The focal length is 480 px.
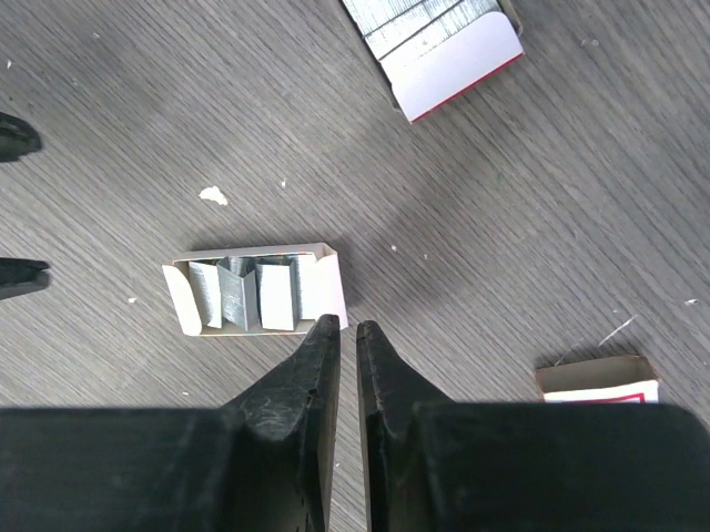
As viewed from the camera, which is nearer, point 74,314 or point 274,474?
point 274,474

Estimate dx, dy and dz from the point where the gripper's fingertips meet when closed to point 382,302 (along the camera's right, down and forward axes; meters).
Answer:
(0.013, -0.006, 0.032)

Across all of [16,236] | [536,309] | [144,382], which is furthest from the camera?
[144,382]

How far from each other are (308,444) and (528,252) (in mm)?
118

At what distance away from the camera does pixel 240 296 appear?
171mm

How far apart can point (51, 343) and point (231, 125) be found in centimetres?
13.8

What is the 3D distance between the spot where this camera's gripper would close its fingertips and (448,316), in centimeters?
4.8

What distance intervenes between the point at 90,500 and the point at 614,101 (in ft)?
0.520

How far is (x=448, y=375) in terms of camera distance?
0.189 metres

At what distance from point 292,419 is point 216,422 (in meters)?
0.036

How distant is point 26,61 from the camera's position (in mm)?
165

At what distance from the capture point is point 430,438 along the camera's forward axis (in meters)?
0.035

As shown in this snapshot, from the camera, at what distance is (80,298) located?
8.00 inches

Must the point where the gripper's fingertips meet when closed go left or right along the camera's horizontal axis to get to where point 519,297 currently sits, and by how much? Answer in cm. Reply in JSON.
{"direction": "right", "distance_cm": 6.2}

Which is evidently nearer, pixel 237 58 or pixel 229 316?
pixel 237 58

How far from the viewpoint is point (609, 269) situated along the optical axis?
0.531ft

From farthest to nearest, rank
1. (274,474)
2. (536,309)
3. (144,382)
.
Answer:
(144,382)
(536,309)
(274,474)

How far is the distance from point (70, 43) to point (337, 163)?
0.098 metres

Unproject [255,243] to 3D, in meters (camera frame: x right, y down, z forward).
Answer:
(-0.037, -0.008, 0.179)

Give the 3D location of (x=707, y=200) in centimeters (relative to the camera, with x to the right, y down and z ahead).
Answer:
(11.0, -2.1, 14.8)

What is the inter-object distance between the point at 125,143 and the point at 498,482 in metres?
0.177

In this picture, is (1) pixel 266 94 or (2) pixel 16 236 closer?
(1) pixel 266 94

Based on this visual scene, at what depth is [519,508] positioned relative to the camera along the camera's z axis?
2.9 centimetres

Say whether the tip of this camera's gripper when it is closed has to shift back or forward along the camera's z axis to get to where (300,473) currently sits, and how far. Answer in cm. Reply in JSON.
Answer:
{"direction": "back", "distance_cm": 8.6}

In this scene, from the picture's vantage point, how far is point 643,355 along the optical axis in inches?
6.79

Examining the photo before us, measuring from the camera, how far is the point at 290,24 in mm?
147

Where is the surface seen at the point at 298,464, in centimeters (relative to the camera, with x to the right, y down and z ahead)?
(-0.7, 2.6, 6.2)
